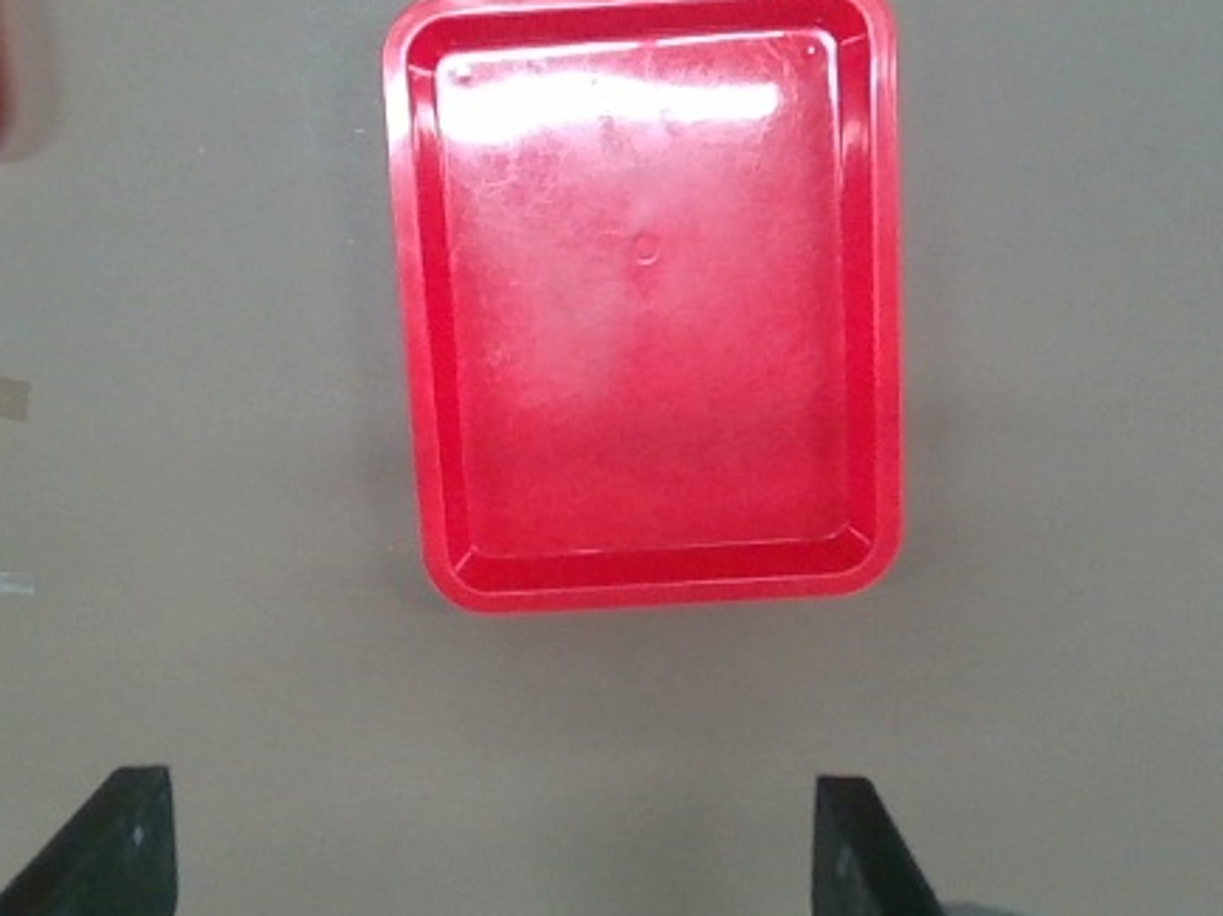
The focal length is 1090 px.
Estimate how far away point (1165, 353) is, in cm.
61.1
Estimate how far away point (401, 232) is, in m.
0.573
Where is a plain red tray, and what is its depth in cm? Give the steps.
Location: (646, 173)
Edges: (405, 308), (897, 276)
Span in pixels = sqrt((897 - 405)^2 + (308 - 276)^2) = 493 px
Actual span ≈ 26.2 cm
Distance from the camera = focal length * actual span / span in pixels = 1090 * 26.2 / 493 = 57.9 cm
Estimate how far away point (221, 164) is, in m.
0.601
